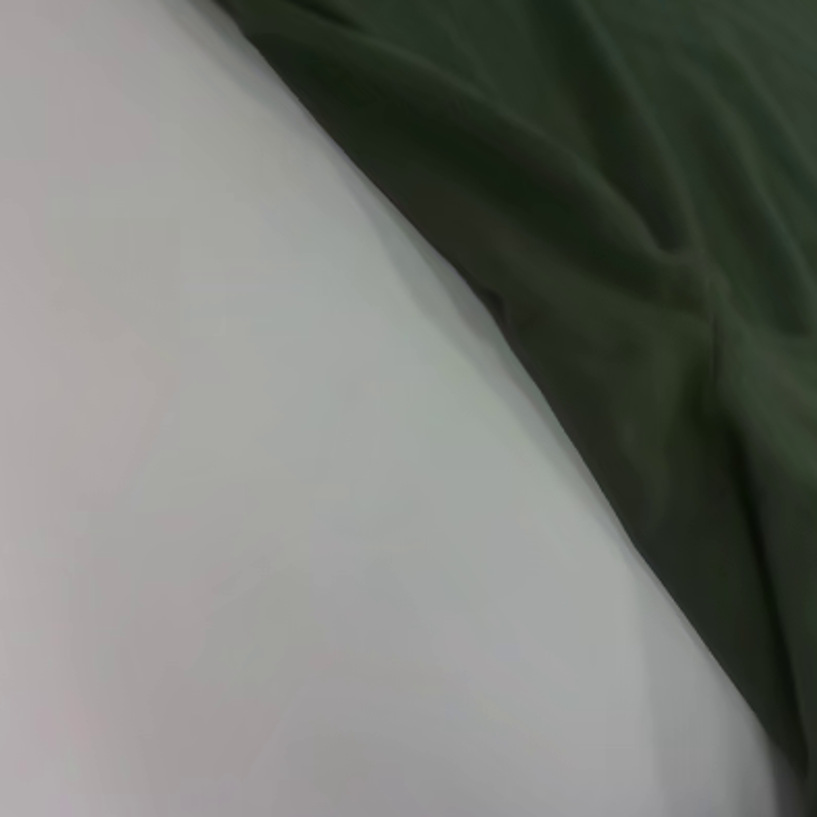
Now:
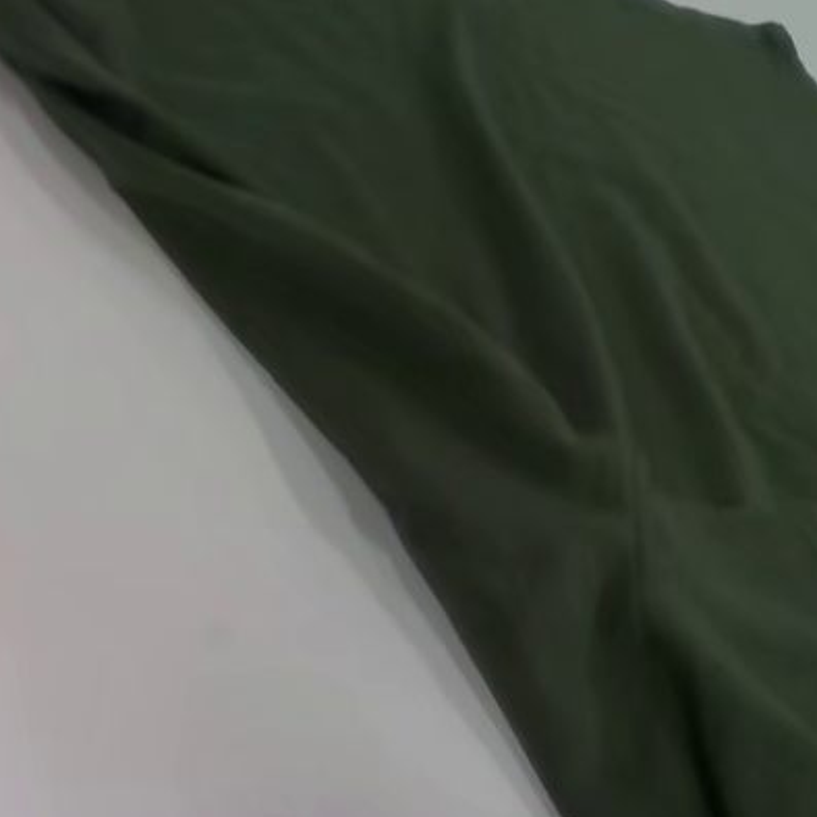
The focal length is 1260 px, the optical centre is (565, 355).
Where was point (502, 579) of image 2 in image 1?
[595, 366]
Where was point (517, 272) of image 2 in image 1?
[605, 128]
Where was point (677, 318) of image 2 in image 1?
[753, 176]
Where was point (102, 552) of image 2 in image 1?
[257, 318]
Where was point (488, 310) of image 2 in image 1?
[578, 157]
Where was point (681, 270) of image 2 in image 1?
[757, 138]
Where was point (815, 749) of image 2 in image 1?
out of view
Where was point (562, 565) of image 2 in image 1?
[648, 357]
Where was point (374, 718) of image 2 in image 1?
[486, 464]
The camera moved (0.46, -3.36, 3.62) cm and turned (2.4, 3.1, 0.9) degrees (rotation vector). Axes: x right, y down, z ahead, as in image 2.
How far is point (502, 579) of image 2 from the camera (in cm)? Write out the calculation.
In image 1: (595, 366)
Lens distortion: small
Without the rotation = (595, 366) rotated by (-2.4, -3.1, -0.9) degrees = (527, 419)
Parallax in y = 419 - 579 = -160 px
Pixels from centre = 419 - 355 = 64 px
Depth = (focal length * move down - pixels from centre * move ahead) / parallax = (1260 * (-3.36) - 64 * 3.62) / (-160) = (-4233.6 - 231.68) / (-160) = -4465.28 / (-160) = 27.9 cm
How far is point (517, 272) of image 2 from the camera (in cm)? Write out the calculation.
In image 1: (605, 128)
Lens distortion: small
Without the rotation = (605, 128) rotated by (-2.4, -3.1, -0.9) degrees = (534, 182)
Parallax in y = 182 - 272 = -90 px
Pixels from centre = 182 - 355 = -173 px
Depth = (focal length * move down - pixels from centre * move ahead) / parallax = (1260 * (-3.36) - (-173) * 3.62) / (-90) = (-4233.6 - (-626.26)) / (-90) = -3607.34 / (-90) = 40.1 cm
